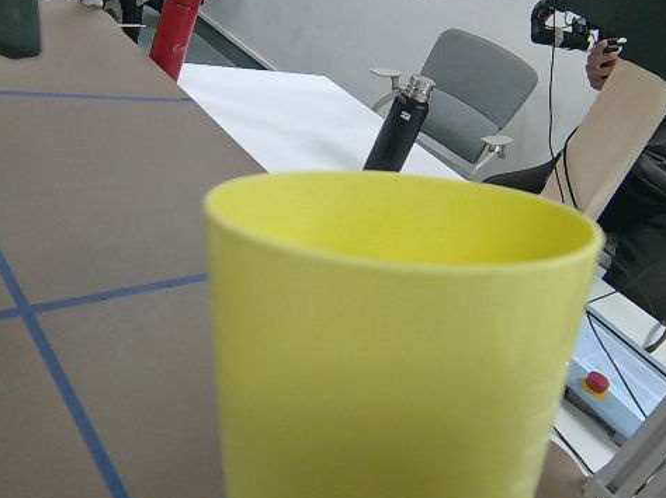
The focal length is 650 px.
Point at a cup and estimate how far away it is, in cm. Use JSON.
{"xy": [398, 312], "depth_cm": 11.4}
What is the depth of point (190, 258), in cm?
69.5
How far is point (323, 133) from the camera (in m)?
1.424
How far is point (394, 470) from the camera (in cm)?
12.4
